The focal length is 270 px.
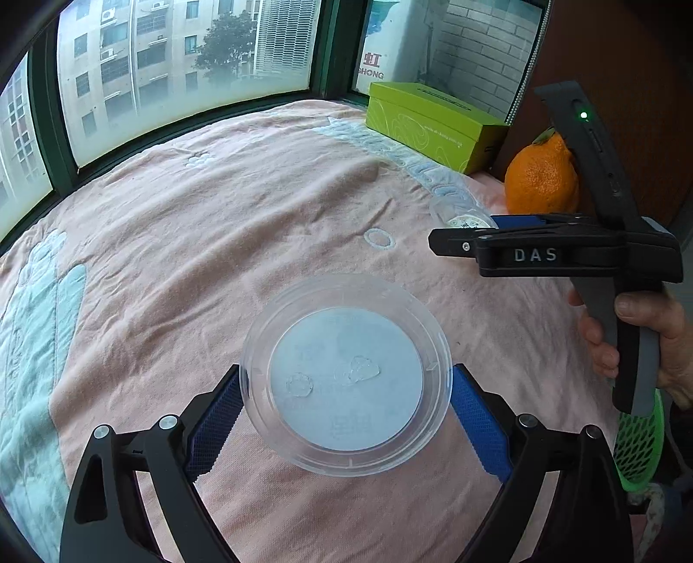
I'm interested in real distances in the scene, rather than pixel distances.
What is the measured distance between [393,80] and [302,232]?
78.3cm

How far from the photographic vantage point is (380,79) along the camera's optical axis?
65.4 cm

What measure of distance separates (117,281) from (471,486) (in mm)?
295

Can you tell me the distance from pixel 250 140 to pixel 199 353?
1.054ft

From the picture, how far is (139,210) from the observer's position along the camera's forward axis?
0.211m

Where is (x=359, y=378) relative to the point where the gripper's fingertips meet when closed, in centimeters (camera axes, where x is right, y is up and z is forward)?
(0.6, -0.3, -1.3)

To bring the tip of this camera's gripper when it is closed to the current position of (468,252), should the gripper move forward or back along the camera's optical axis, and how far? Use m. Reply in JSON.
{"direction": "forward", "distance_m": 0.021}

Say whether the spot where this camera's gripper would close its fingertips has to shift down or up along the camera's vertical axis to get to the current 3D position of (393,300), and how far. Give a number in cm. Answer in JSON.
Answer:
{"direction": "up", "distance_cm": 3.2}

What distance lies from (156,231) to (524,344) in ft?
1.104

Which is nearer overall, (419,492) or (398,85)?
(419,492)

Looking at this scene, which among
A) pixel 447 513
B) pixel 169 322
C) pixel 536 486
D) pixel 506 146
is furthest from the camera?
pixel 506 146

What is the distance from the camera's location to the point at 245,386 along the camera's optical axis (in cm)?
10.9

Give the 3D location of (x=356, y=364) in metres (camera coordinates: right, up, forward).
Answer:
(0.005, -0.032, 0.120)

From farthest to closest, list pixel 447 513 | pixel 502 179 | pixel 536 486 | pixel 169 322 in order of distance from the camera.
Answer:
pixel 502 179
pixel 169 322
pixel 447 513
pixel 536 486

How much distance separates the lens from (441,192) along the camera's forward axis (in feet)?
0.975

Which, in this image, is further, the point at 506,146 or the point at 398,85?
the point at 398,85

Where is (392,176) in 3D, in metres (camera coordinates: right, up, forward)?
(0.056, 0.142, 0.297)

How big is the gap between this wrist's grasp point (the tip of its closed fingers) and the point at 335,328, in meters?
0.020

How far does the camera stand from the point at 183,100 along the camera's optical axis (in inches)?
13.07

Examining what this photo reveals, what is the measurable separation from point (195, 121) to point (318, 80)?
0.325 metres

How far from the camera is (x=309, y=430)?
0.107 m

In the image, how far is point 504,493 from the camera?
0.139ft

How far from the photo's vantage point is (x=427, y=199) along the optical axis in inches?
10.93

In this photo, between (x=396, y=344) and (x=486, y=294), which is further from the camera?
(x=486, y=294)

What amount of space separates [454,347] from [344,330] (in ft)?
0.291

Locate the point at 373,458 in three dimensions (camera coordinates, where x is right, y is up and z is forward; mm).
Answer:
(12, -72, 102)

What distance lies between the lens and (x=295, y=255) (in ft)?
0.652
